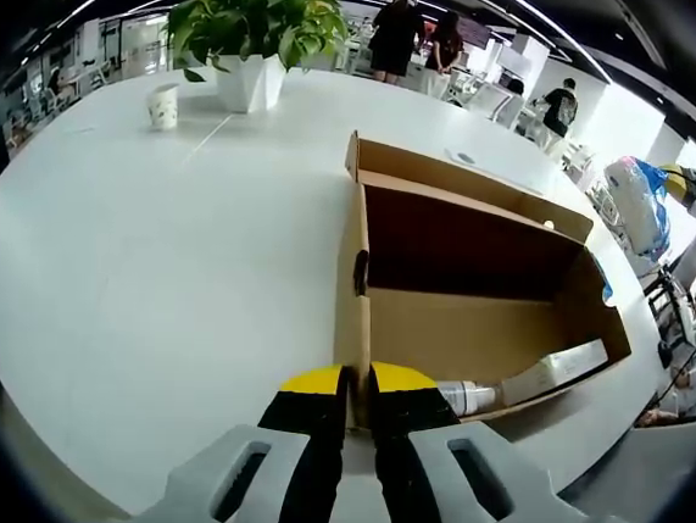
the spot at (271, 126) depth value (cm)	40.7
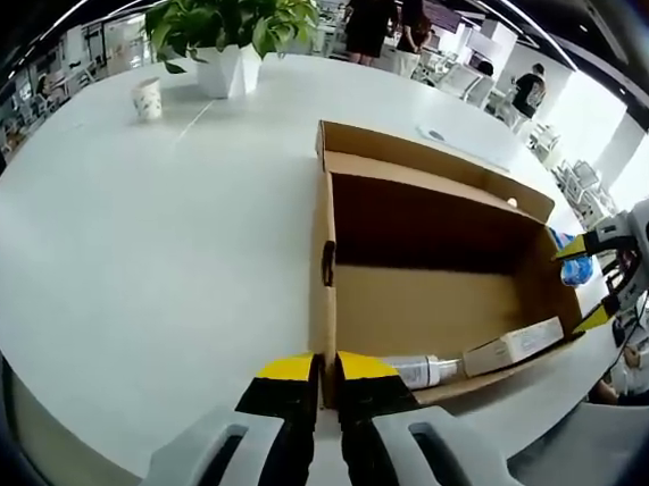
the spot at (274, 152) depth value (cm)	32.2
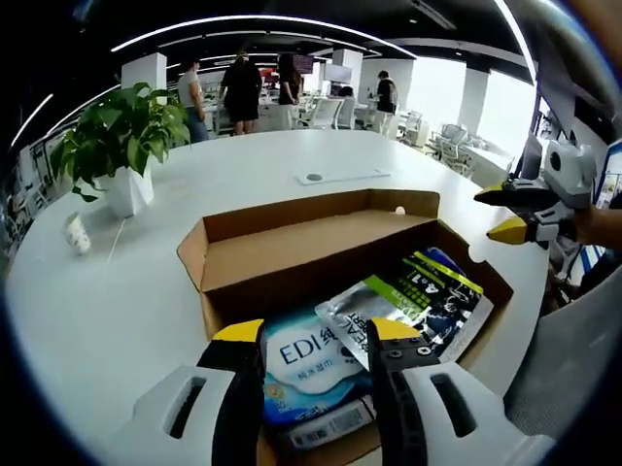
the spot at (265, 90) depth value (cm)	449.9
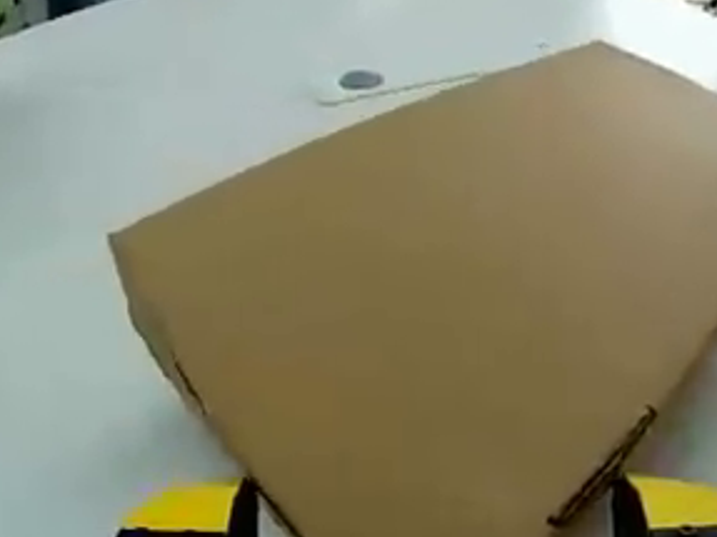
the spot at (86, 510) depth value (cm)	18.8
